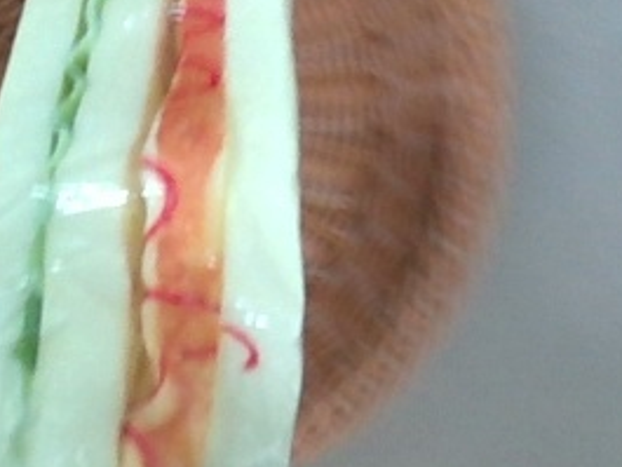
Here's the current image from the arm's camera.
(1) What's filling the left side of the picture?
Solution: It's sandwiches on white bread in clear wrapping.
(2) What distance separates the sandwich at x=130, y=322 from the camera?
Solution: The depth is 12 centimeters.
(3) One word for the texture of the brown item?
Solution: Woven
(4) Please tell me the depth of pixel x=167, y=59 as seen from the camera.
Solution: Somewhere near 13 centimeters.
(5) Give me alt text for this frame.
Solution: Close-up of wrapped white-bread sandwiches over a brown woven basket on a grey surface.
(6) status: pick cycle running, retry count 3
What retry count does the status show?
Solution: 3 retries
